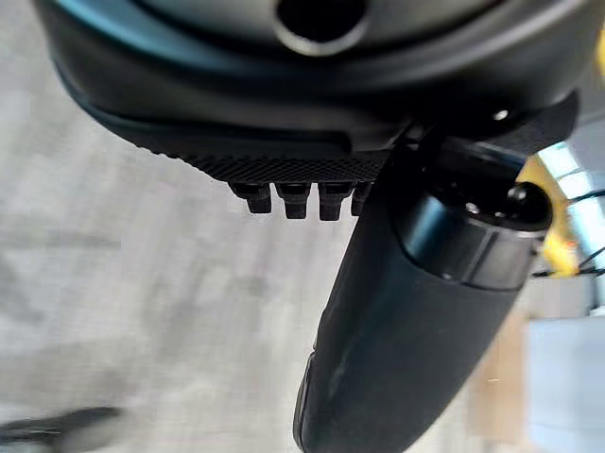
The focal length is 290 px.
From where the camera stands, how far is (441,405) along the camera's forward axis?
2.94 inches

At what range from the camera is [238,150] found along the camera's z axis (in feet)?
0.20

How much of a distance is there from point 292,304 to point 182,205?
329mm

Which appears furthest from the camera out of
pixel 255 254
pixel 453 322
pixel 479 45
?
pixel 255 254

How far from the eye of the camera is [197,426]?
1.760 ft

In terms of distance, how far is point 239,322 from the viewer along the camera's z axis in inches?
23.93

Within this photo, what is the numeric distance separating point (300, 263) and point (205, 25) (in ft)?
2.25

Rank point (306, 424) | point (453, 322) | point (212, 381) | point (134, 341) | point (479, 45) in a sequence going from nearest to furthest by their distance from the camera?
point (479, 45), point (453, 322), point (306, 424), point (134, 341), point (212, 381)

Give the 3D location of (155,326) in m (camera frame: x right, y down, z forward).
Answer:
(-0.286, 0.151, 0.509)

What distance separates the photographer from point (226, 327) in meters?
0.59

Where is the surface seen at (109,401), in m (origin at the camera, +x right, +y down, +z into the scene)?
(-0.331, 0.255, 0.457)

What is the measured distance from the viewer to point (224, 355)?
0.58 m

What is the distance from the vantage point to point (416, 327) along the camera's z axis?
0.06 meters

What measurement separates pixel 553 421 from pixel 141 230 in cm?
145.2

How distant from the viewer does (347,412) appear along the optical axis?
0.08 m

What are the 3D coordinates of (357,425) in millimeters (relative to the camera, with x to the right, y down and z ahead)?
(11, 50, 79)

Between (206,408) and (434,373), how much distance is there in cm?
60.9

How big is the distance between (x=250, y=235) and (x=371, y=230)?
0.60 metres

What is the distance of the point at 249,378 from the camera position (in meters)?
0.61

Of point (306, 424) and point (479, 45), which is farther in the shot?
point (306, 424)

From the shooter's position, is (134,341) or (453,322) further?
(134,341)

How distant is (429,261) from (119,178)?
0.60 meters

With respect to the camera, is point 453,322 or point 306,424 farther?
point 306,424
